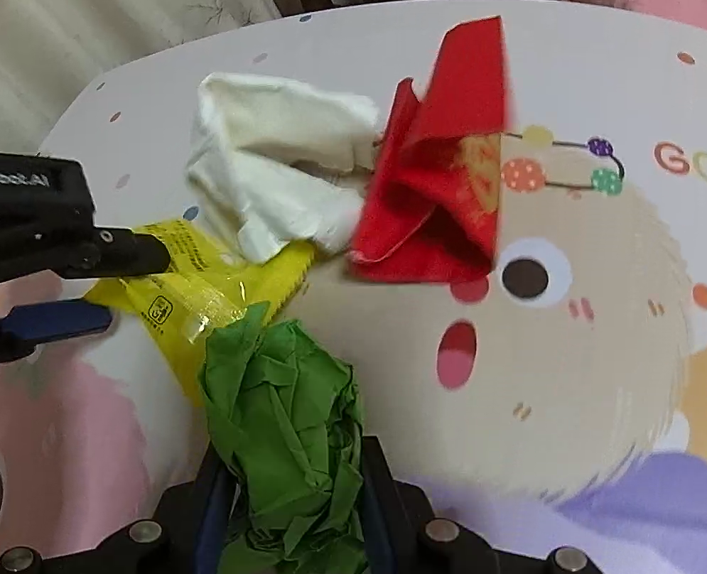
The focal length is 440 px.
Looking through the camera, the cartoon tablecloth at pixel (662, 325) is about 4.9 inches away.
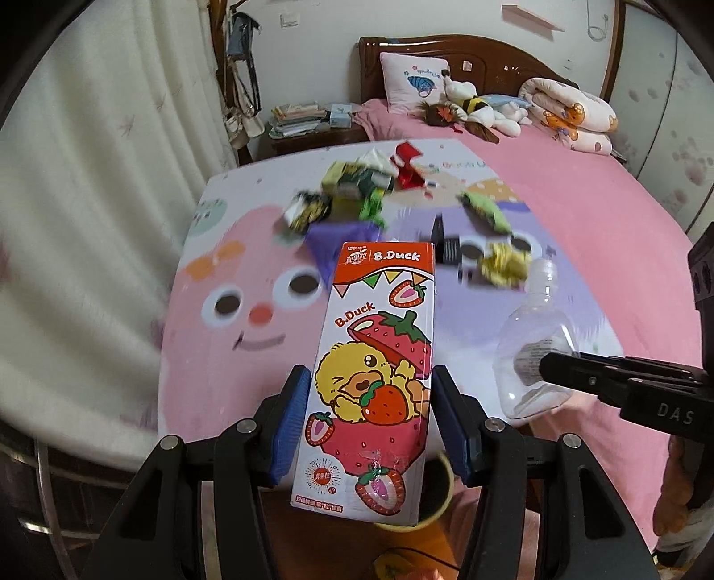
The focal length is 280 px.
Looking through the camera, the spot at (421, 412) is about 3.8 inches away.
